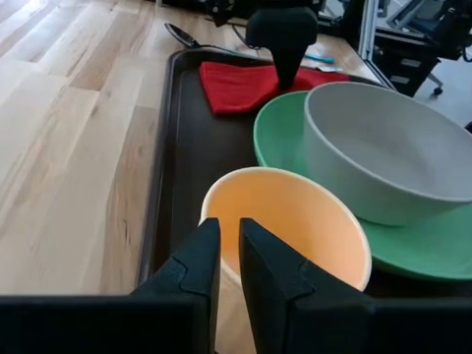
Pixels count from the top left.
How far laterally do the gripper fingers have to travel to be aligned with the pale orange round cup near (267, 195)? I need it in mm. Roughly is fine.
Probably 28 mm to the right.
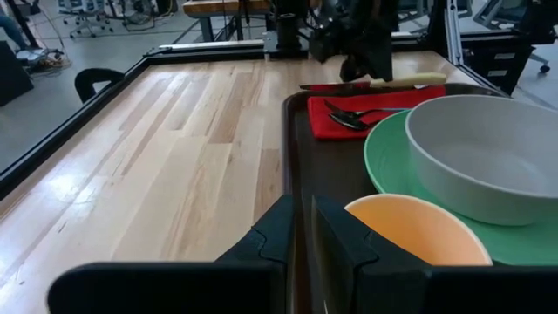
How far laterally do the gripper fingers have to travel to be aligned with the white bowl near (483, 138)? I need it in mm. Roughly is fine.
Probably 232 mm to the right.
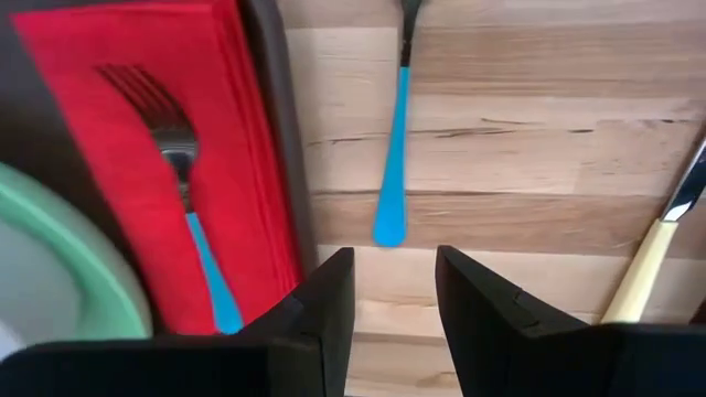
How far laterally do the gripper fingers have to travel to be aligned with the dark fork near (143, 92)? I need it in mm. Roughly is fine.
Probably 124 mm to the left.
